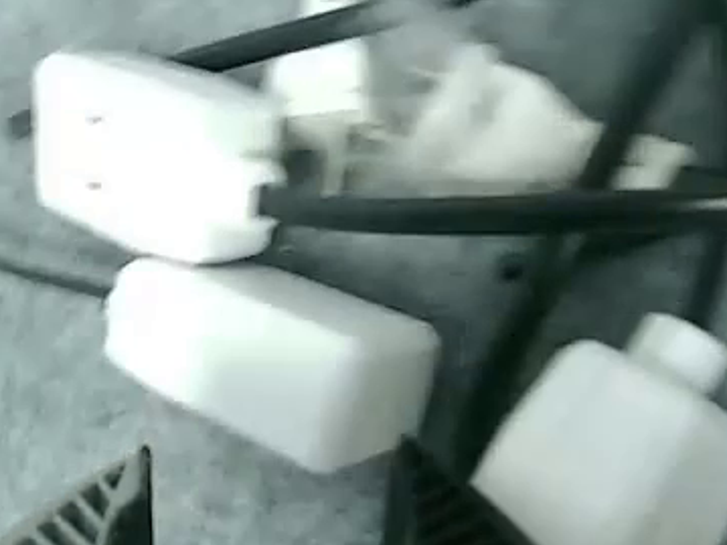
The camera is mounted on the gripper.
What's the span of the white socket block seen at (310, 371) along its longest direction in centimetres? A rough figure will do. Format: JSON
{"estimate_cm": 6}

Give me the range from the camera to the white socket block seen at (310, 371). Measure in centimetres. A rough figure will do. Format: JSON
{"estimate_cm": 13}

